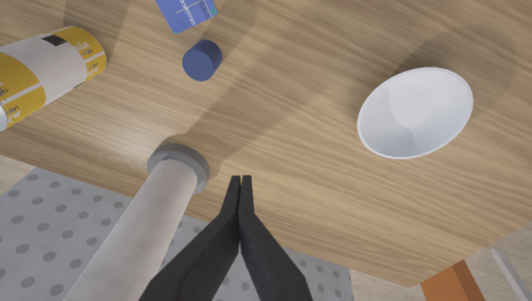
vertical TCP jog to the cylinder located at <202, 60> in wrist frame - 5 centimetres up
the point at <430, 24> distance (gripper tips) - 24 centimetres
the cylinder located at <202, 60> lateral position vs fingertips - 5 centimetres to the left
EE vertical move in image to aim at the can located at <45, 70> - up
